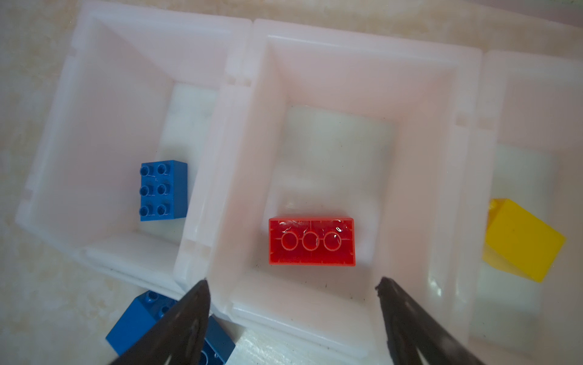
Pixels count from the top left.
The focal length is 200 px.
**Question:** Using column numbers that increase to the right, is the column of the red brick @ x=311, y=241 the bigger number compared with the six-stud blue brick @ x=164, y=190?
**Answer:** Yes

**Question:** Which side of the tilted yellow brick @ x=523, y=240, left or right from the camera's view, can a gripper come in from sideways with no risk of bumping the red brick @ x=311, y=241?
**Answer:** Right

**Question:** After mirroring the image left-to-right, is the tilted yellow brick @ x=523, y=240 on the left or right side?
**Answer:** Left

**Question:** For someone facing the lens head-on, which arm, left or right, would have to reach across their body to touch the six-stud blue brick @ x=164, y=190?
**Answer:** Left

